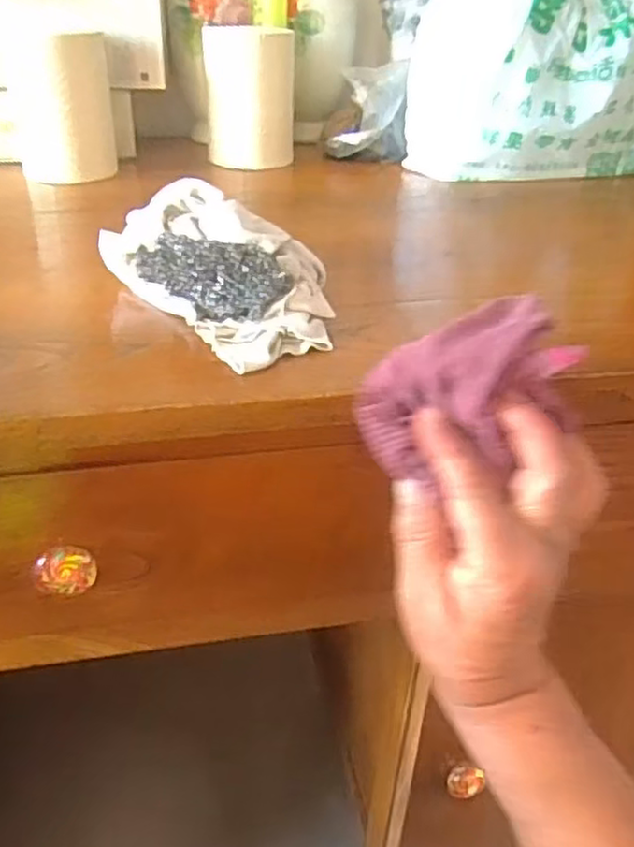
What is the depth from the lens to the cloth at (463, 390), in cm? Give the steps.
Edge pixels: (354, 410), (566, 410)
Physical size across the line of sight ≈ 10.0 cm
Size in the image = 566 − 354 = 212 px
Focal length ≈ 680 px
Depth = focal length × physical size / size in the image = 680 × 10.0 / 212 = 32.1 cm
